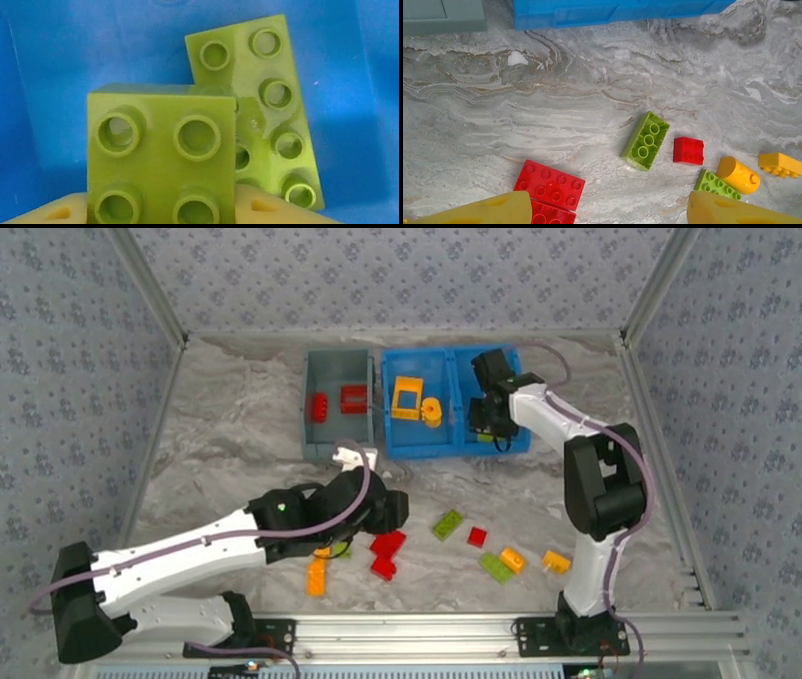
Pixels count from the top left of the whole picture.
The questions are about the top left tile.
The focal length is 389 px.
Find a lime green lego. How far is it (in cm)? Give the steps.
Pixel: (161, 191)
Edge pixels: (88, 192), (235, 194)
Apparent span = √((235 - 88)² + (194 - 192)²) = 147 px
Real span ≈ 3.0 cm
Distance from the camera = focal length × real span / apparent span = 389 × 3.0 / 147 = 7.9 cm
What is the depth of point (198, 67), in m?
0.122
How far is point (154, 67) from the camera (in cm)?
14.1
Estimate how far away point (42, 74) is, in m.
0.145
